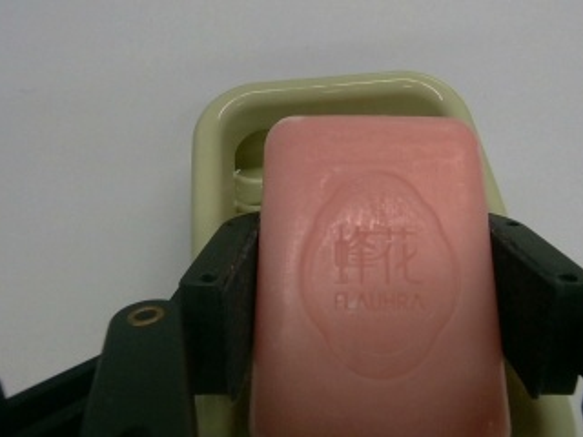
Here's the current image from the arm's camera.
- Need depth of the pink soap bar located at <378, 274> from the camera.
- 0.076 meters.
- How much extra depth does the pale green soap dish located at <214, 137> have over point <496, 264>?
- 0.036 meters.
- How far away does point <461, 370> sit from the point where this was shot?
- 0.072 meters.
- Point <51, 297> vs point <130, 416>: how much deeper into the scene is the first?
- 0.085 meters.
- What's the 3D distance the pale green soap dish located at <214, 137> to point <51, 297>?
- 0.075 meters.
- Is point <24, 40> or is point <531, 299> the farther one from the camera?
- Point <24, 40>.
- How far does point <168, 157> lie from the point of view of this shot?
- 0.152 meters.
